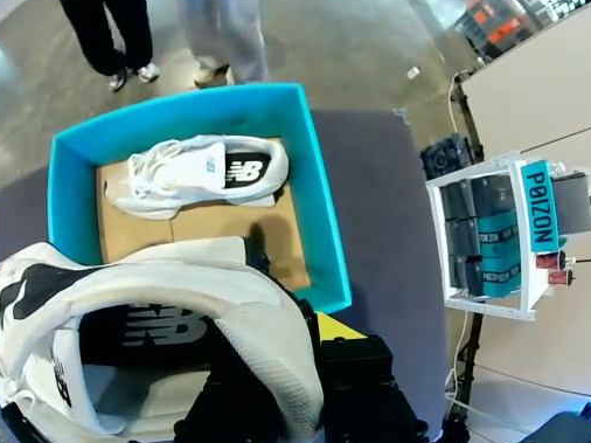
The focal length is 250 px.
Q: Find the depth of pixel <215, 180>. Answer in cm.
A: 29.1
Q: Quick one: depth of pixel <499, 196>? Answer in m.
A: 1.003
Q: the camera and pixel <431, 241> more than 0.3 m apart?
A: yep
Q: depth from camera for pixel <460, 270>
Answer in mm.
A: 1228
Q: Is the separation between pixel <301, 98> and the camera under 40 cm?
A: yep
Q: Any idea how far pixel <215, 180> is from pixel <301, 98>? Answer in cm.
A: 15.4
